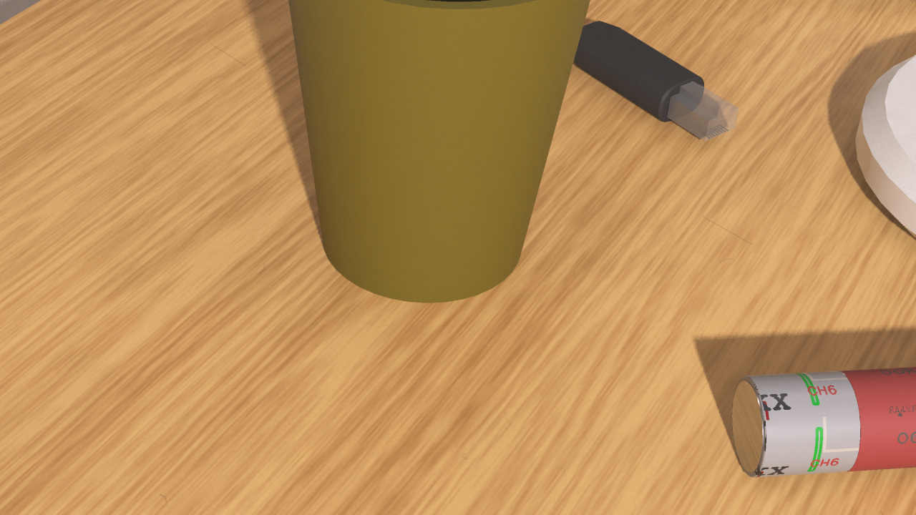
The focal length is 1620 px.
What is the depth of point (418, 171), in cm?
34.8
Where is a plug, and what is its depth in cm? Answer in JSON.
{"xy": [653, 81], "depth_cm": 44.2}
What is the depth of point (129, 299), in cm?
37.1
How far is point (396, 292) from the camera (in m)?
0.375
